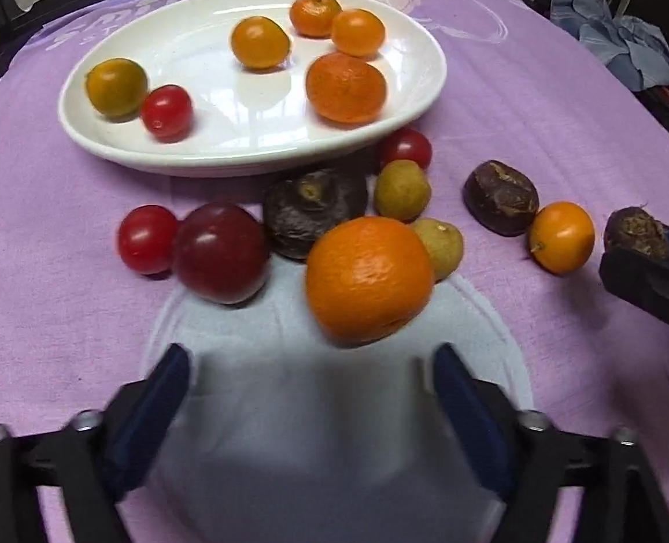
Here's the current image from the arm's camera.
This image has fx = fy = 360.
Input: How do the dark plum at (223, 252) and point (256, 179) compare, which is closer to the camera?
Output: The dark plum at (223, 252).
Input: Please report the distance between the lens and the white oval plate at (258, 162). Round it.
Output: 13 cm.
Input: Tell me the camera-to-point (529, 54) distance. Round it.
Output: 27 cm.
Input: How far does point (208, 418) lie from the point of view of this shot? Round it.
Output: 12 cm.
